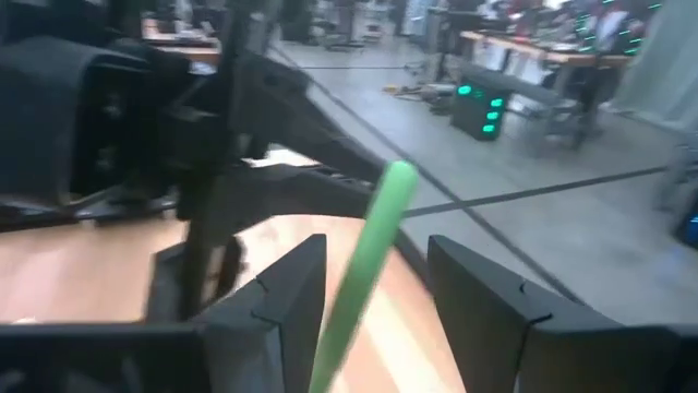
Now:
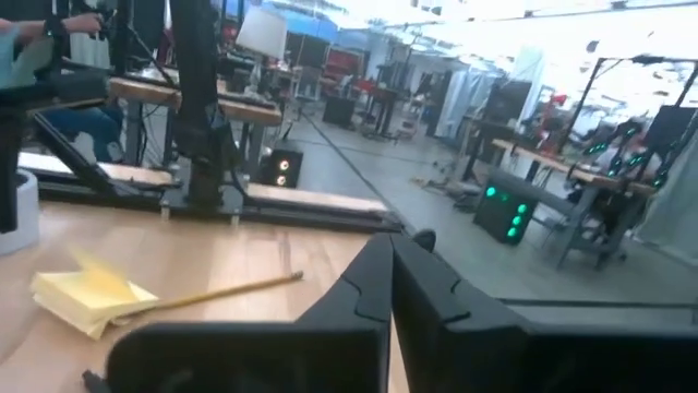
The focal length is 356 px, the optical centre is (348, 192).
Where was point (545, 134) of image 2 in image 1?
[517, 15]
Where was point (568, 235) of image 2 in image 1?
[545, 121]
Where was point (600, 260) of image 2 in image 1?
[576, 139]
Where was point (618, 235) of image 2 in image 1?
[594, 110]
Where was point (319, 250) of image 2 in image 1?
[268, 228]
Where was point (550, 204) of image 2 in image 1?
[524, 93]
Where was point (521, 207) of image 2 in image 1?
[496, 102]
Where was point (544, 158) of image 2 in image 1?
[517, 45]
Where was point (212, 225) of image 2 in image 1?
[145, 224]
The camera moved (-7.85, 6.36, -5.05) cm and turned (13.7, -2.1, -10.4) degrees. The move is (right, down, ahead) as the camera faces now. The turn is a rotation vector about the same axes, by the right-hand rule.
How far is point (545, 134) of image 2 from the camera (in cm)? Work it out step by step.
Match in image 1: (517, 15)
Lens distortion: small
Without the rotation = (517, 15) rotated by (-13.7, 2.1, 10.4) degrees = (540, 140)
Shift in y = 140 - 134 = 6 px, too small to triangulate
Estimated depth ~ 349.8 cm
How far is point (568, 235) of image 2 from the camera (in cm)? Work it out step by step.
Match in image 1: (545, 121)
Lens distortion: small
Without the rotation = (545, 121) rotated by (-13.7, 2.1, 10.4) degrees = (563, 244)
Shift in y = 244 - 235 = 9 px, too small to triangulate
Estimated depth ~ 291.4 cm
